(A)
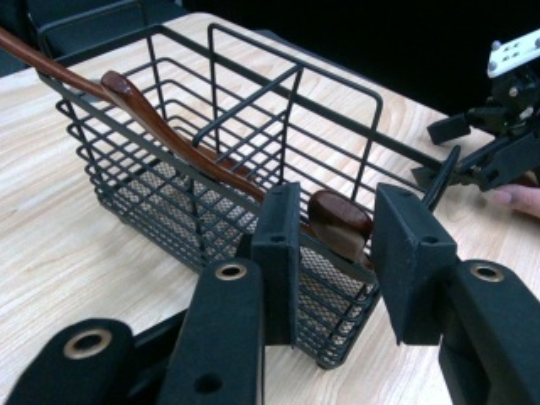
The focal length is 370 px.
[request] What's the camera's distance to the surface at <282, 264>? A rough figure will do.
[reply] The camera is 0.08 m from the surface at <282, 264>.
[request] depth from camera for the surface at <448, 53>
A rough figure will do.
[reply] It's 1.14 m away.
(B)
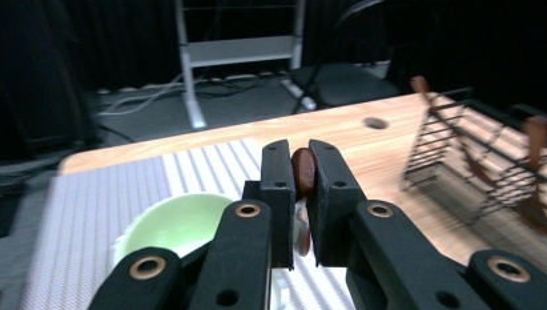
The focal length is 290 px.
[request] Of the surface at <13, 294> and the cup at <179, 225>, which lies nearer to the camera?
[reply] The nearer one is the cup at <179, 225>.
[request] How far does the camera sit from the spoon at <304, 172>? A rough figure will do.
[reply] It's about 0.09 m away.
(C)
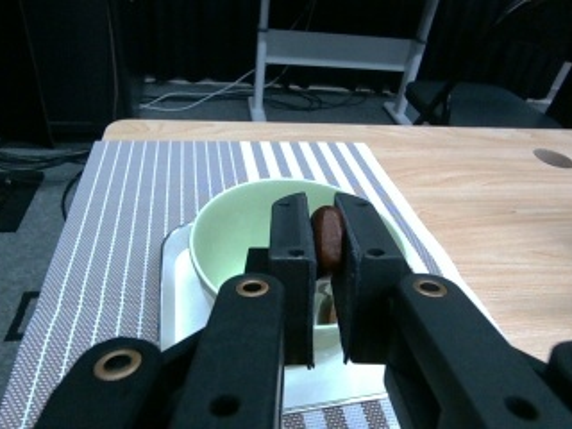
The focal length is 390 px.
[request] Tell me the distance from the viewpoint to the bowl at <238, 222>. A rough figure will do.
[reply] The depth is 0.25 m.
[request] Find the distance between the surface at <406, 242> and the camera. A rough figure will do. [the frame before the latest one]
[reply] Close to 0.06 m.
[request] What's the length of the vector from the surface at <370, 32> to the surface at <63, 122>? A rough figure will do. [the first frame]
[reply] Best guess: 1.21 m.
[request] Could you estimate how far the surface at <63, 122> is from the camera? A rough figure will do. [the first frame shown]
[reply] Approximately 0.37 m.
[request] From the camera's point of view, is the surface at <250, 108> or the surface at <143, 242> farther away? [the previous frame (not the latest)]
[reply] The surface at <250, 108> is more distant.
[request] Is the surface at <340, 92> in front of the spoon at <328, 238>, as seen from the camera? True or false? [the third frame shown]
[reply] false
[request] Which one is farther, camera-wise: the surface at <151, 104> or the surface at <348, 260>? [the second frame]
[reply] Farther: the surface at <151, 104>
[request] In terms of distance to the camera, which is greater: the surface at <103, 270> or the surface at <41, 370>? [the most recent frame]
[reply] That's the surface at <103, 270>.
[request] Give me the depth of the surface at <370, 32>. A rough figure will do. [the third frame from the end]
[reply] Roughly 1.30 m.
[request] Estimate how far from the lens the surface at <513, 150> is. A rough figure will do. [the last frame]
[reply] Maybe 0.50 m.
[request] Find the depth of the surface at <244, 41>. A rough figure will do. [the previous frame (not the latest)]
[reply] Close to 1.77 m.
